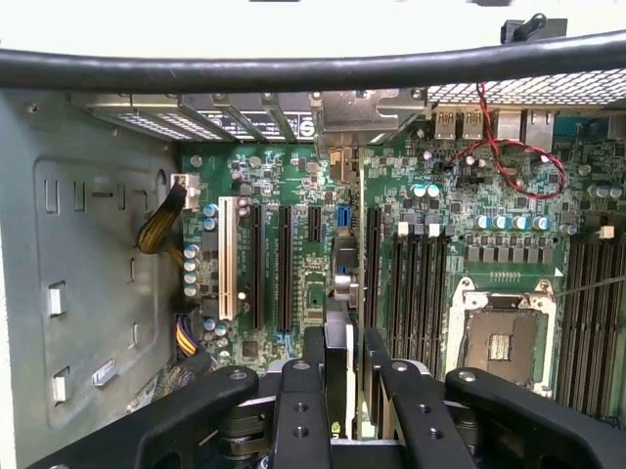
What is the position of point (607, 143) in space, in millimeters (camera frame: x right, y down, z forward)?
(203, -66, 261)

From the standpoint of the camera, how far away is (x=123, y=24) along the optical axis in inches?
4.54

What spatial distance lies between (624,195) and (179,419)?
1.025 feet

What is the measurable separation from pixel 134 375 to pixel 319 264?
0.136m

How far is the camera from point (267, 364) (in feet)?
0.929

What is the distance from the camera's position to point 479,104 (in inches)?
8.87

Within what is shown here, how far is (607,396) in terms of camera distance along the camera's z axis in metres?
0.277

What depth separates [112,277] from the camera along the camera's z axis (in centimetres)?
20.1

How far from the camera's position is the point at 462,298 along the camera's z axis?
27.2 cm

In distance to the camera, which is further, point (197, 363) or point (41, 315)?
point (197, 363)

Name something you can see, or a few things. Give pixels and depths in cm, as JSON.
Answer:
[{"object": "motherboard", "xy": [460, 195], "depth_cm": 26.7}, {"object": "case", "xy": [89, 294], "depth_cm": 18.1}]

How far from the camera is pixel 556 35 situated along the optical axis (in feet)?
0.377

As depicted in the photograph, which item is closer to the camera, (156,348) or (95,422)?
(95,422)

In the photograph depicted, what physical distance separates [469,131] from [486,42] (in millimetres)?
143

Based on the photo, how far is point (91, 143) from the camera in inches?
7.01

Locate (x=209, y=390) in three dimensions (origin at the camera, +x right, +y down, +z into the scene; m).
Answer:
(-0.026, 0.038, 0.096)

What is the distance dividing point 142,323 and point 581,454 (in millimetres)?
225

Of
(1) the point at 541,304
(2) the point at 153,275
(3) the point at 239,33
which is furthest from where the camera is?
(1) the point at 541,304
